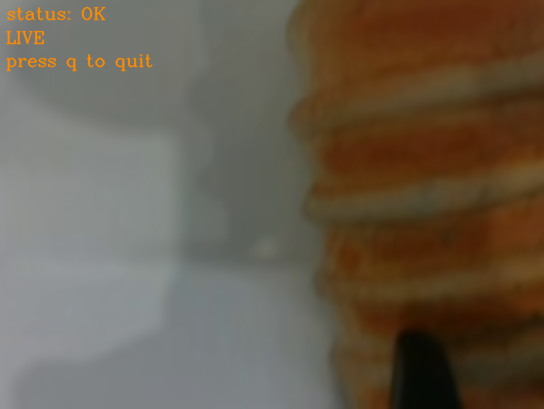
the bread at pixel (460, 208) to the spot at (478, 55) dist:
3 centimetres
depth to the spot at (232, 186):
15 centimetres
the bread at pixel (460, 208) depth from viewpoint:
12 centimetres
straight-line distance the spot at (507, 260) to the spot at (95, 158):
9 centimetres
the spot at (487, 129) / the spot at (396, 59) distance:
2 centimetres
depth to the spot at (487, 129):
12 centimetres
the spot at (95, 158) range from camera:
15 centimetres
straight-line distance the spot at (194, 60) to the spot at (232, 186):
3 centimetres
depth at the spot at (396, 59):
12 centimetres
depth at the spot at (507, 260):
11 centimetres
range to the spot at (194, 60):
15 centimetres
